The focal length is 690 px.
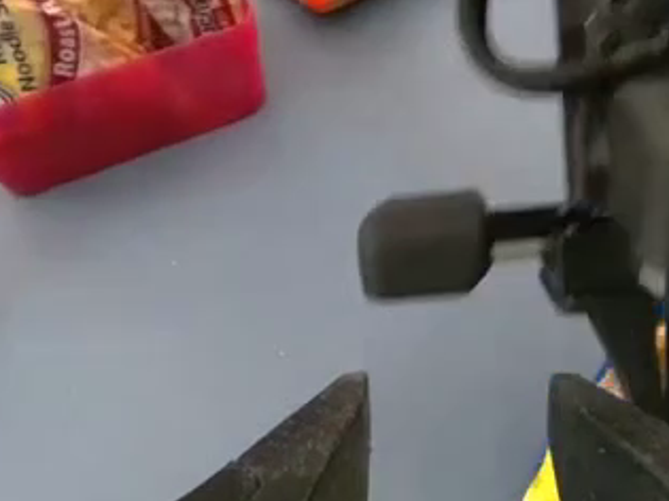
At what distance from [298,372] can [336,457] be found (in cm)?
25.2

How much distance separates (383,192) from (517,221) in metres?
0.180

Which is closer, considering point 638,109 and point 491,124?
point 638,109

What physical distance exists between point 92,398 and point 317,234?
138 mm

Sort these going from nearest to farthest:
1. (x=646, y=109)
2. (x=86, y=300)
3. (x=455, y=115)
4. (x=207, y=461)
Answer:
(x=646, y=109) → (x=207, y=461) → (x=86, y=300) → (x=455, y=115)

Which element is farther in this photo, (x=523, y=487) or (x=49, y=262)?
(x=49, y=262)

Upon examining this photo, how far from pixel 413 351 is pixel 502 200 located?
103 millimetres

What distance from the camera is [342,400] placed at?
0.093 meters

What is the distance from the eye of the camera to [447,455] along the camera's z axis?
0.287 m

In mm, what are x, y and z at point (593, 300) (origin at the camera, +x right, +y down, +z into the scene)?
(76, 15, 194)

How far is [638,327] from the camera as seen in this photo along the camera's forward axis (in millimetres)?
196

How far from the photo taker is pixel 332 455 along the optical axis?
0.075 m

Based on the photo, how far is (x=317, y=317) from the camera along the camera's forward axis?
342 mm

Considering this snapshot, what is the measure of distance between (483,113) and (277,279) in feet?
0.528

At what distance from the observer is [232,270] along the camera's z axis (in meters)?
0.370

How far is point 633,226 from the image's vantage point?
147 mm

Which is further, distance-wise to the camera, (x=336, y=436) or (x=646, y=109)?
(x=646, y=109)

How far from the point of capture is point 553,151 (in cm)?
38.2

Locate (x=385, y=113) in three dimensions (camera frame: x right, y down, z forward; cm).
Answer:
(3.2, -8.4, 42.5)

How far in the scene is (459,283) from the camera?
0.194 metres

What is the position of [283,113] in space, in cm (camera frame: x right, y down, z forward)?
(-3.1, -8.5, 44.1)

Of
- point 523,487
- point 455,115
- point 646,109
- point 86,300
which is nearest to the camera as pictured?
point 646,109

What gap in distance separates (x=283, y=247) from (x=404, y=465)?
13.9cm
